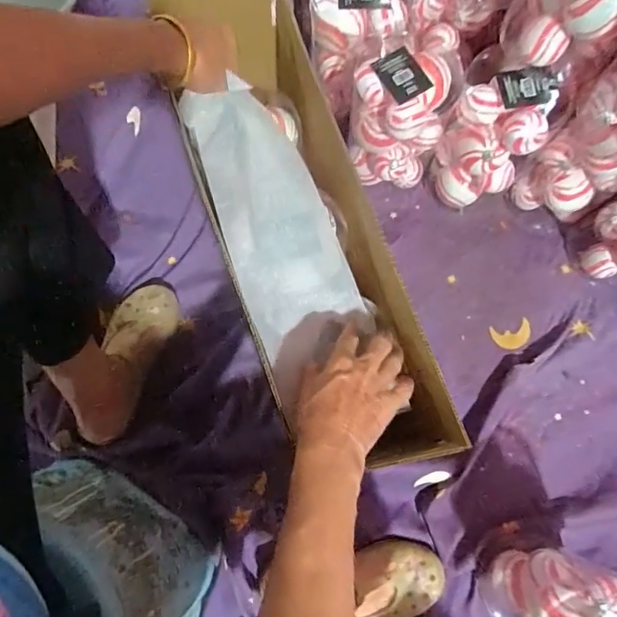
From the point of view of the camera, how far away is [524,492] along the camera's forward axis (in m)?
0.665

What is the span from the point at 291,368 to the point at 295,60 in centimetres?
33.2

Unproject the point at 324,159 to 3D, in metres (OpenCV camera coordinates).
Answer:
(0.020, -0.185, 0.592)

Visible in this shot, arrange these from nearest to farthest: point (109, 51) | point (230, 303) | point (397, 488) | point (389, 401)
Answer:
1. point (109, 51)
2. point (389, 401)
3. point (397, 488)
4. point (230, 303)

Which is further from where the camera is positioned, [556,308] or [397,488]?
[556,308]

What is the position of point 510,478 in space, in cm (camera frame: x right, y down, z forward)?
(28.2, 23.9, 67.2)

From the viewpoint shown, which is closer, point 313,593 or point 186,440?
point 313,593

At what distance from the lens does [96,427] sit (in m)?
0.615

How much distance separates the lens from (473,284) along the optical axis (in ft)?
2.383

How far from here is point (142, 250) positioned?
2.365 ft

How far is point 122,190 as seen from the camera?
759 millimetres

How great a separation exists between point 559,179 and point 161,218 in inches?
22.59

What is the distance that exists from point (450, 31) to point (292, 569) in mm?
662

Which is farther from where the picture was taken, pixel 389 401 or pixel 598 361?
pixel 598 361

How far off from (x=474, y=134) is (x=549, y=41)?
11.9 centimetres

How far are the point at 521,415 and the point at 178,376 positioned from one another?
19.29 inches

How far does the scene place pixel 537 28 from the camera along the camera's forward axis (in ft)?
1.696

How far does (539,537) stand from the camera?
64.8cm

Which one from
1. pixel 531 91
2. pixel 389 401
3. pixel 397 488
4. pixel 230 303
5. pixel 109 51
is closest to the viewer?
pixel 109 51

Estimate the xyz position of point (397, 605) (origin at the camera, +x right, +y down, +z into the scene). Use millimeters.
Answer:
(110, 370, 592)

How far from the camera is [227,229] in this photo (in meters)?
0.512

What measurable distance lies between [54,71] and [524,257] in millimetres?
662

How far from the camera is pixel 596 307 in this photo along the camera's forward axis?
2.336 feet
